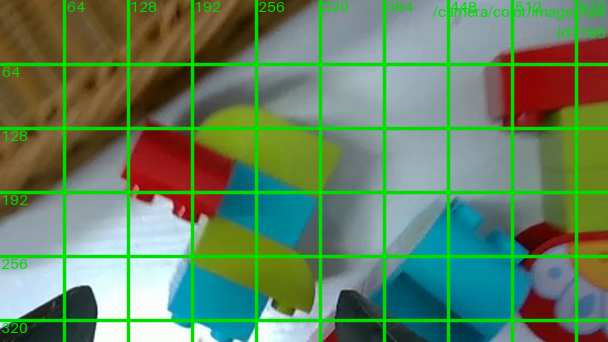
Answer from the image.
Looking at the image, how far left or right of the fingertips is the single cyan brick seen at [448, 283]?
Right 66 millimeters

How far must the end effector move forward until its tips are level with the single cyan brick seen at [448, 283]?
Around 9 millimeters

